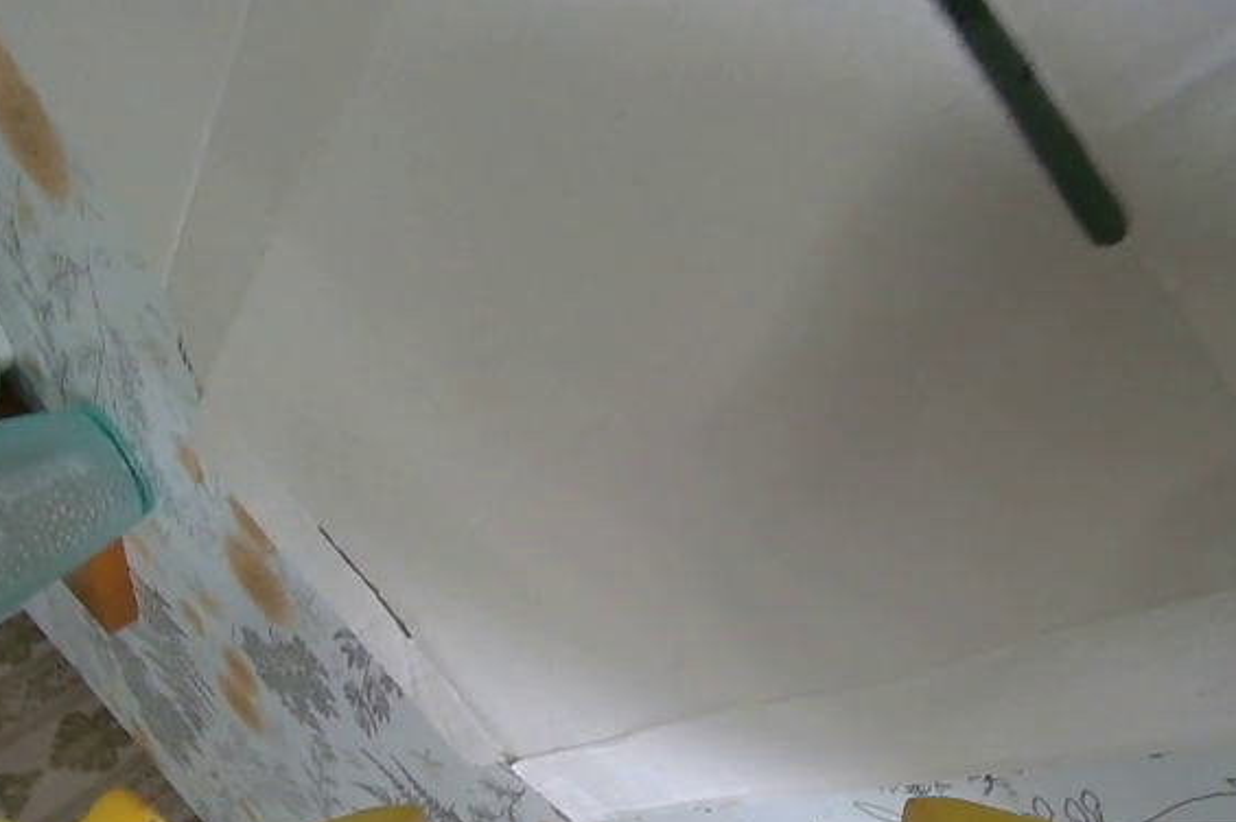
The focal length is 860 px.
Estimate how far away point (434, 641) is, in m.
0.232
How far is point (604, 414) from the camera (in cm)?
16.9
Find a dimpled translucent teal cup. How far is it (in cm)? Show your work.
Position in the image: (49, 486)
Endpoints: (20, 416), (54, 579)
Apparent size = √((54 − 20)² + (579 − 416)²) = 167 px
True size ≈ 6.6 cm
Distance from the camera = focal length × true size ÷ apparent size = 860 × 6.6 ÷ 167 = 34.0 cm
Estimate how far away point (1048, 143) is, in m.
0.099
